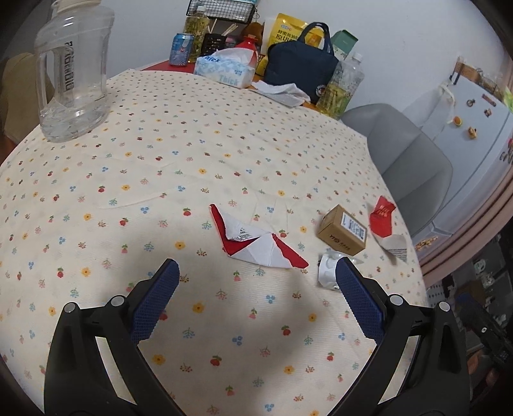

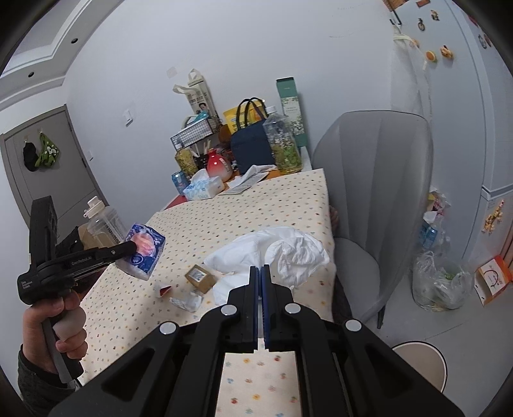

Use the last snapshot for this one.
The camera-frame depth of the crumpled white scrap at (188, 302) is three hundred six millimetres.
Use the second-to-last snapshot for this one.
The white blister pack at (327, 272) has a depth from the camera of one hundred sixty-four millimetres.
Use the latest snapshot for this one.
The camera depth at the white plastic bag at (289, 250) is one hundred forty-four millimetres.
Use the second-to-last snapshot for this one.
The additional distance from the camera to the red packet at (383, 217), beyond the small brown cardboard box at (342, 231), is eighty millimetres.
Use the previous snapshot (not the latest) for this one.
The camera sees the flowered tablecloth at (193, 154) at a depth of two hundred twelve millimetres.
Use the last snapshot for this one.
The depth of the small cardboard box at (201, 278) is three hundred seven millimetres.
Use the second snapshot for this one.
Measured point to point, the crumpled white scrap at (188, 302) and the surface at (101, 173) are one thousand eight hundred twenty-eight millimetres apart.
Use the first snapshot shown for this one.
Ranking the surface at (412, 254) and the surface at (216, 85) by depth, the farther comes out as the surface at (216, 85).
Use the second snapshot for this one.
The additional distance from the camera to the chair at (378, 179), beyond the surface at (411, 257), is one hundred thirty millimetres.
